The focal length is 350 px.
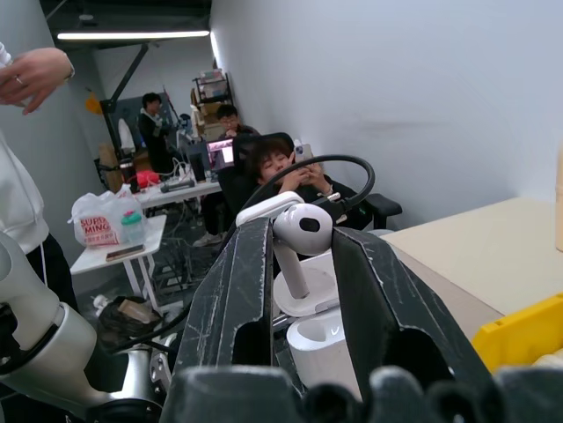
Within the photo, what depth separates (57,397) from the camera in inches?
10.80

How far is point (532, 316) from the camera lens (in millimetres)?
334

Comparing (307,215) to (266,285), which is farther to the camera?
(307,215)

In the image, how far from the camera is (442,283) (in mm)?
555

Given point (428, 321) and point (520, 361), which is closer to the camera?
point (428, 321)

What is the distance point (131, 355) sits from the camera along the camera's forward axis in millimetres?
334

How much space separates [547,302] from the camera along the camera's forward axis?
344 mm

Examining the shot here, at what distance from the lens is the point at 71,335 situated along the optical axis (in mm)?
277

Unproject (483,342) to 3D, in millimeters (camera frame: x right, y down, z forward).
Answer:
(193, 123, 323)

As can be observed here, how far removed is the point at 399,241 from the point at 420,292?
70.8 centimetres

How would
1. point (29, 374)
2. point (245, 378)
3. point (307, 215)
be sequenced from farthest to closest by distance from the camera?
1. point (29, 374)
2. point (307, 215)
3. point (245, 378)

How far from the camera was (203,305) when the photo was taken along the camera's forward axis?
63mm

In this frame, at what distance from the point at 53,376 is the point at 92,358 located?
0.032m

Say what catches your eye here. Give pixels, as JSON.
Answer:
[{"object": "cluttered table", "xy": [150, 221]}]

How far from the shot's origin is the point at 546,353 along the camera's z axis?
0.347 m

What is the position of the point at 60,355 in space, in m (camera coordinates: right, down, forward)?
(-0.168, 0.112, 0.266)

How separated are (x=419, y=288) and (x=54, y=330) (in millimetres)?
299

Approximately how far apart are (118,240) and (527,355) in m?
1.548
